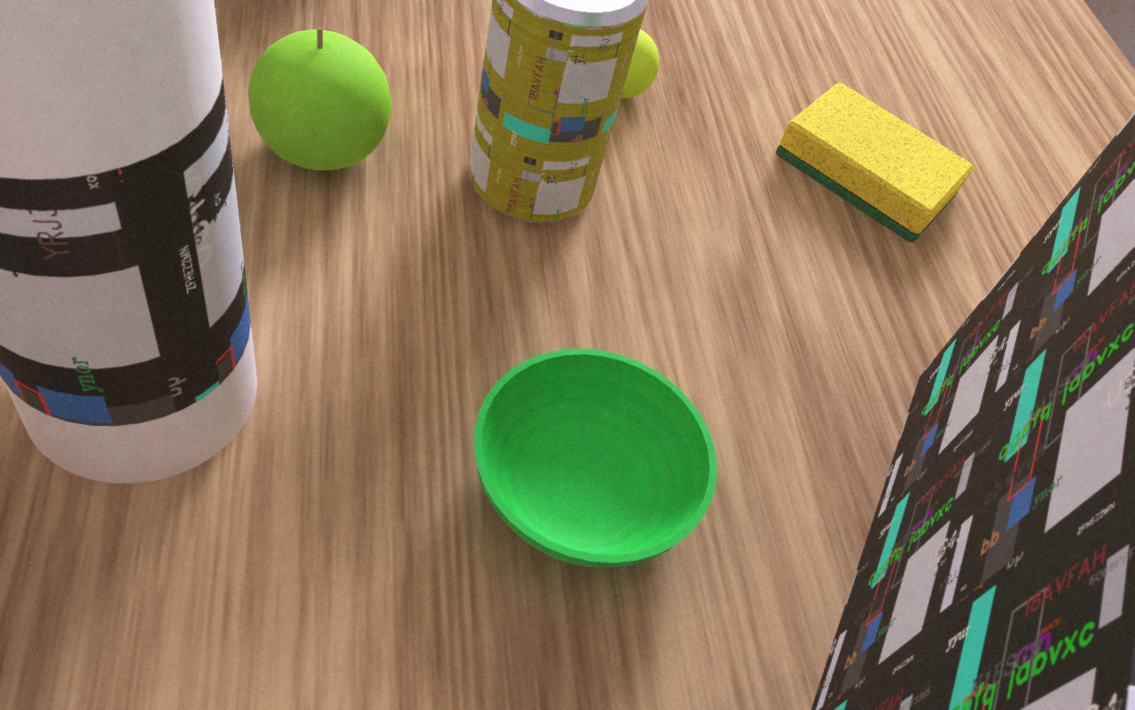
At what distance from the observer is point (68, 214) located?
25.4 centimetres

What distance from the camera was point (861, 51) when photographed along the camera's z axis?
0.640 meters

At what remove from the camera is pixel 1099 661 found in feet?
0.600

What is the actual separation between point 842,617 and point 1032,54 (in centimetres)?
48.7

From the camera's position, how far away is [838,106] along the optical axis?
0.554m

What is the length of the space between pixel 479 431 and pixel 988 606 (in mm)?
190

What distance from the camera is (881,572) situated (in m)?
0.360

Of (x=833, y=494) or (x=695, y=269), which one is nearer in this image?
(x=833, y=494)

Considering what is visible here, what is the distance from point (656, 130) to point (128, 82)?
358mm

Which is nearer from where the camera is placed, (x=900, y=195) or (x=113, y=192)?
(x=113, y=192)

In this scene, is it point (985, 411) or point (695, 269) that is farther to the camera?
point (695, 269)

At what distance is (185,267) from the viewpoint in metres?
0.294

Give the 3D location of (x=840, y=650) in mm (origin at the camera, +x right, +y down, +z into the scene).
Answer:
(102, 111, 361)

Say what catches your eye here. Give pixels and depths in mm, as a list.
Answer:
- sponge (873, 161): 530 mm

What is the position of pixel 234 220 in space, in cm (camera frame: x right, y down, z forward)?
(-10.9, -4.4, 31.5)

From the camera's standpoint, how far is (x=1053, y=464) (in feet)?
0.828

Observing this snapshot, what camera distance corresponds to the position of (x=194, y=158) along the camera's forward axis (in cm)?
27.0

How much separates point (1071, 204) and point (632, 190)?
0.721 feet
